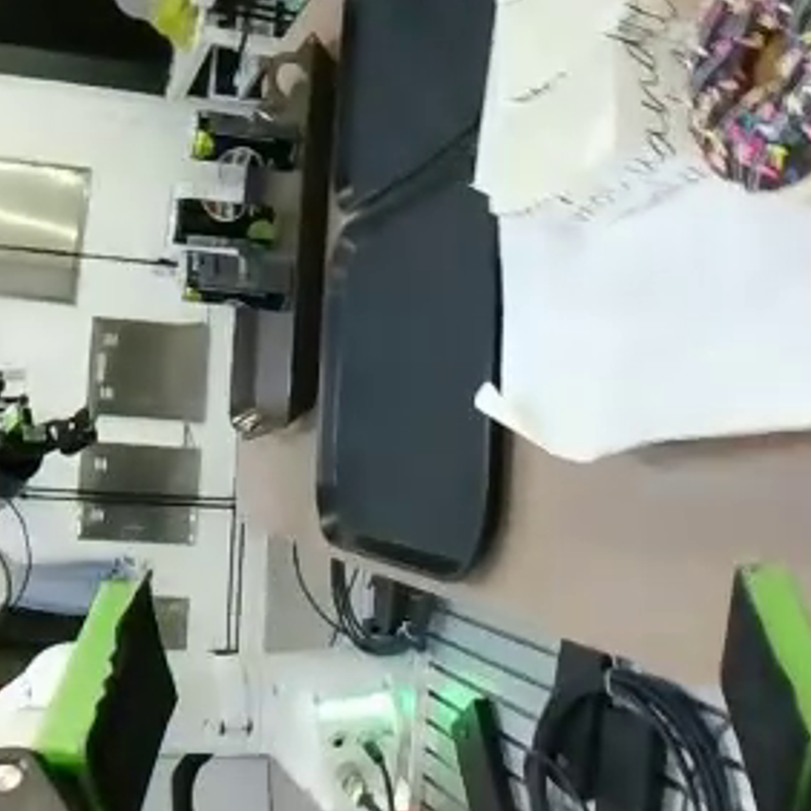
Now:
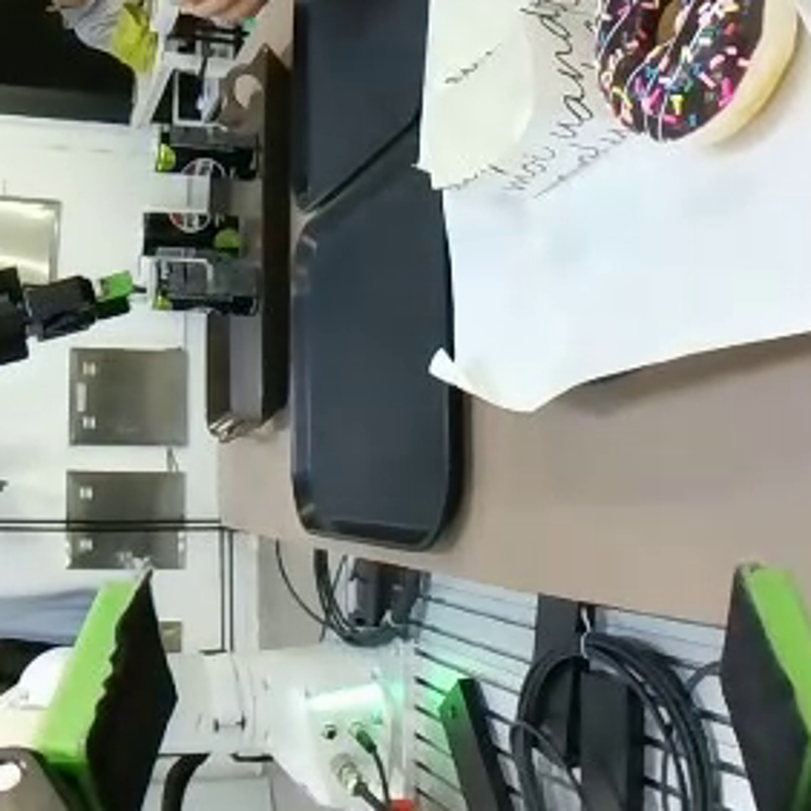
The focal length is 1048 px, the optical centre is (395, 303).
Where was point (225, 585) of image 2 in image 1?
[234, 566]
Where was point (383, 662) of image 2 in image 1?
[396, 672]
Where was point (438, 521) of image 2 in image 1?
[471, 554]
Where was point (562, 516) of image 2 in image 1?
[607, 566]
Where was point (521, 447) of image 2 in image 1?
[567, 490]
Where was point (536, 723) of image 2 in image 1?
[552, 753]
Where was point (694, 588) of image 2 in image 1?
hidden
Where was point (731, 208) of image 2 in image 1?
out of view
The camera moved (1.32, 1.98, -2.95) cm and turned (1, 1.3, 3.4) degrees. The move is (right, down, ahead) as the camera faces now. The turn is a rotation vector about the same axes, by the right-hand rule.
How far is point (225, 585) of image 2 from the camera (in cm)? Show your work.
In image 1: (234, 566)
Lens distortion: too large to triangulate
Depth by eye ≈ 394.9 cm
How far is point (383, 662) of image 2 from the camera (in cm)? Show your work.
In image 1: (396, 672)
Lens distortion: too large to triangulate
Depth by eye ≈ 102.1 cm
